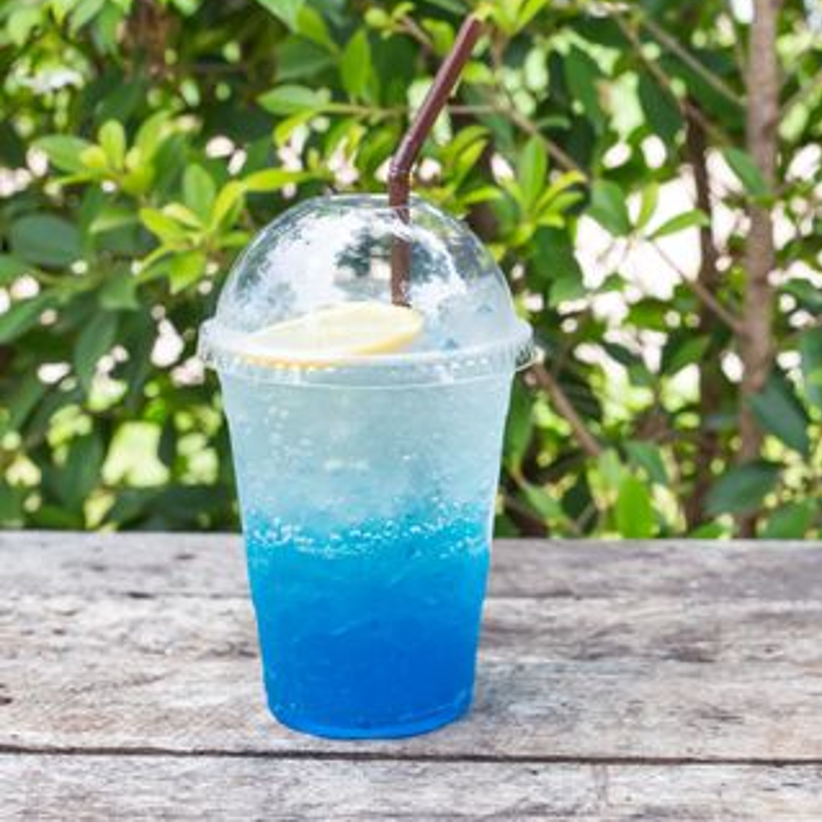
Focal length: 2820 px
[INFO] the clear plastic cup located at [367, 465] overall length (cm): 16.4
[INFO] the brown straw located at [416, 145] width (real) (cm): 0.6
